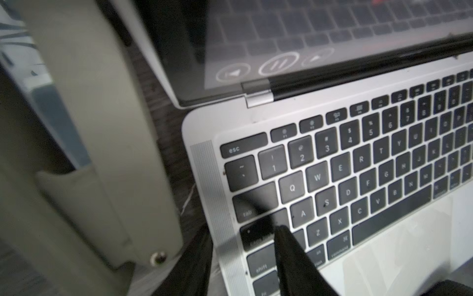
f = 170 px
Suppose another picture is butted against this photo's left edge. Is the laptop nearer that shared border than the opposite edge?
no
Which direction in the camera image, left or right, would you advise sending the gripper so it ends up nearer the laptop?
right
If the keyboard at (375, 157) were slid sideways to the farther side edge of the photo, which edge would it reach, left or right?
left
